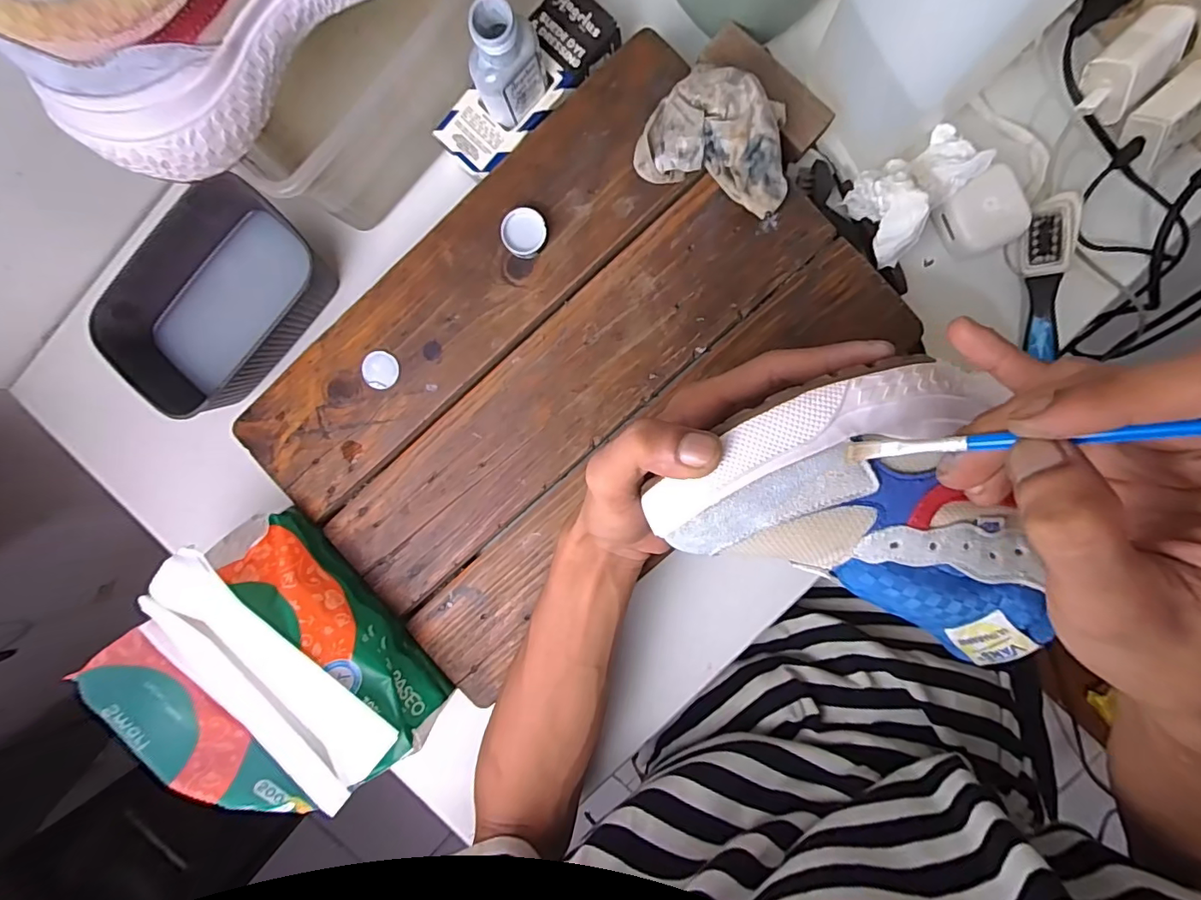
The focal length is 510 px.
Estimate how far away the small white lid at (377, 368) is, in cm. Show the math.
Endpoints: (380, 349), (380, 390)
Physical span ≈ 2.9 cm
Span in the image = 390 − 349 = 41 px
Distance from the camera = focal length × physical span ÷ span in the image = 510 × 2.9 ÷ 41 = 36.1 cm
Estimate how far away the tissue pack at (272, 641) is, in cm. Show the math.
Endpoints: (166, 560), (359, 785)
Physical span ≈ 19.8 cm
Span in the image = √((359 − 166)² + (785 − 560)²) = 296 px
Distance from the camera = focal length × physical span ÷ span in the image = 510 × 19.8 ÷ 296 = 34.1 cm
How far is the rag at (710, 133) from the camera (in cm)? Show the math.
Endpoints: (637, 141), (787, 191)
Physical span ≈ 10.1 cm
Span in the image = √((787 − 637)² + (191 − 141)²) = 158 px
Distance from the camera = focal length × physical span ÷ span in the image = 510 × 10.1 ÷ 158 = 32.6 cm
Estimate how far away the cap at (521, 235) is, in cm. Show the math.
Endpoints: (524, 206), (524, 258)
Physical span ≈ 3.6 cm
Span in the image = 258 − 206 = 52 px
Distance from the camera = focal length × physical span ÷ span in the image = 510 × 3.6 ÷ 52 = 35.3 cm
